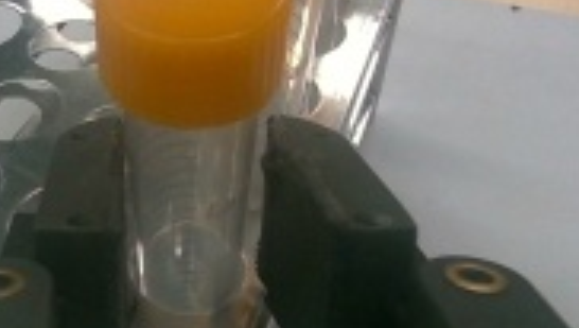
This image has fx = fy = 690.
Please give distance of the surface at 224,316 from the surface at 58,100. 6.7 cm
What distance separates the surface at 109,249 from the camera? 7.2 cm
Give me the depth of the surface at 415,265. 8.0 cm
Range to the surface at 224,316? 9.5 cm
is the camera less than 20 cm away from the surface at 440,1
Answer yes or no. No
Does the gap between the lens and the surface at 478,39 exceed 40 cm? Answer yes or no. No
